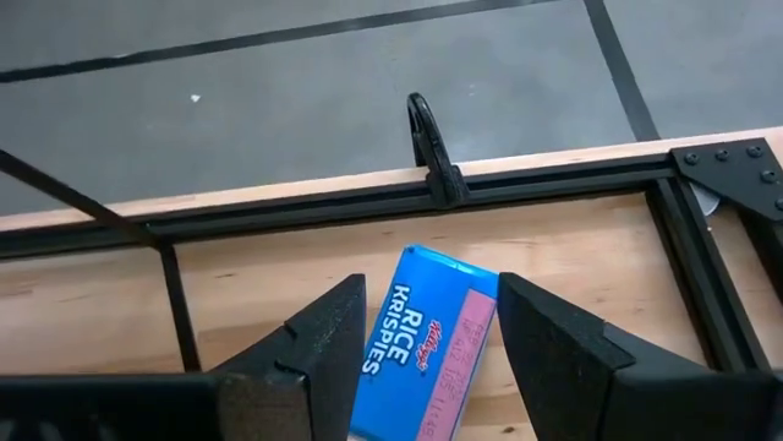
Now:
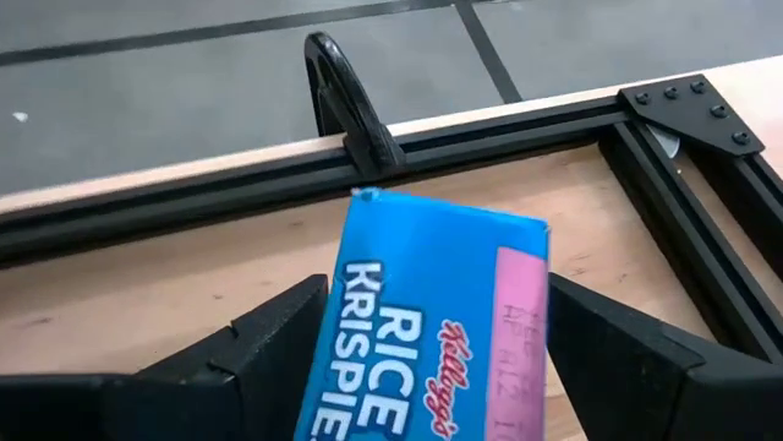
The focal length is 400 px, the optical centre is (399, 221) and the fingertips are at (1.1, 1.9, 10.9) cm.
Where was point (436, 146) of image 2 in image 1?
[498, 185]
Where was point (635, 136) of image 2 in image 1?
[675, 192]
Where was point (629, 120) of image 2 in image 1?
[673, 177]
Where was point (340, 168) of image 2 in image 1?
[420, 197]
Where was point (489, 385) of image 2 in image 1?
[446, 352]
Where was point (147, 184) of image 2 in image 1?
[281, 198]
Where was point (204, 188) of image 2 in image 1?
[321, 203]
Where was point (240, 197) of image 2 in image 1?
[347, 212]
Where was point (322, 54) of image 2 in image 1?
[417, 112]
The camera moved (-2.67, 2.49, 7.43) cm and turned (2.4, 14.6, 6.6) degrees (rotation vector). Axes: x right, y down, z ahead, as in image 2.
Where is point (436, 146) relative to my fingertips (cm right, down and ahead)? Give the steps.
Same point in image 1: (498, 185)
Lens distortion: small
Without the rotation = (498, 185) rotated by (-2.4, -14.6, -6.6) degrees = (391, 198)
Shift in y = 198 - 146 = 52 px
Pixels from centre = 198 - 221 = -23 px
Depth = (focal length × move down - pixels from centre × move ahead) / shift = (400 × 2.49 - (-23) × 7.43) / 52 = (996 - (-170.89)) / 52 = 1166.89 / 52 = 22.4 cm
Right of the camera = (x - centre x) × depth / focal length = (436 - 399) × 22.4 / 400 = 2.1 cm
Down from the camera = (y - centre y) × depth / focal length = (146 - 221) × 22.4 / 400 = -4.2 cm
Offset = (right, down, depth) - fingertips = (2.1, -4.2, 22.4) - (1.1, 1.9, 10.9) = (1.0, -6.1, 11.5) cm
Would closing now pinch that exact spot? no
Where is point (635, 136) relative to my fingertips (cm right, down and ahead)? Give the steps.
Same point in image 1: (675, 192)
Lens distortion: small
Without the rotation = (675, 192) rotated by (-2.4, -14.6, -6.6) degrees = (541, 189)
Shift in x = 541 - 635 = -94 px
Pixels from centre = 541 - 399 = 142 px
Depth = (focal length × move right - pixels from centre × move ahead) / shift = (400 × (-2.67) - 142 × 7.43) / (-94) = (-1068 - 1055.06) / (-94) = -2123.06 / (-94) = 22.6 cm
Right of the camera ≈ 13.5 cm
Down from the camera ≈ -4.9 cm
Offset = (right, down, depth) - fingertips = (13.5, -4.9, 22.6) - (1.1, 1.9, 10.9) = (12.4, -6.8, 11.7) cm
Would closing now pinch that exact spot? no
